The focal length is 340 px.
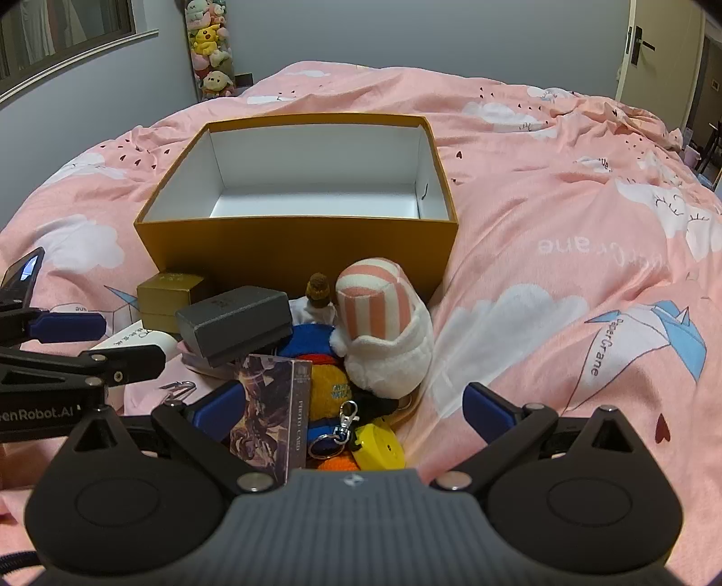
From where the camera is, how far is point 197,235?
291 millimetres

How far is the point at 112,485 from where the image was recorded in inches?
1.82

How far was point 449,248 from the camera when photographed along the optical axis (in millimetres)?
299

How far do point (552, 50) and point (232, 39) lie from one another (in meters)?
1.960

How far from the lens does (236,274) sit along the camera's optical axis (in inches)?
12.67

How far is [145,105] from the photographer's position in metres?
1.312

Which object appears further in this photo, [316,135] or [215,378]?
[316,135]

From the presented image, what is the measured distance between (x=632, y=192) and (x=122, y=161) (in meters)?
0.887

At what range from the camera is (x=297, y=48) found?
5.331 ft

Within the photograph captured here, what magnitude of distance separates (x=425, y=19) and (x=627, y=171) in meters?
1.539

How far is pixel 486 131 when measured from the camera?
0.595 metres

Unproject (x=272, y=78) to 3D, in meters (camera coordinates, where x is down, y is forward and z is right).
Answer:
(-0.742, 0.901, -0.276)

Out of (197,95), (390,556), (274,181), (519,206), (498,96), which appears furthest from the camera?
(197,95)

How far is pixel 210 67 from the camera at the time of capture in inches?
61.69

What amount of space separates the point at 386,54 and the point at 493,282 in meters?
1.961

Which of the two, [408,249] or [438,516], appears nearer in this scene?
[438,516]

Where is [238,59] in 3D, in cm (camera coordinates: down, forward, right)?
(-163.4, 170.6, -78.8)
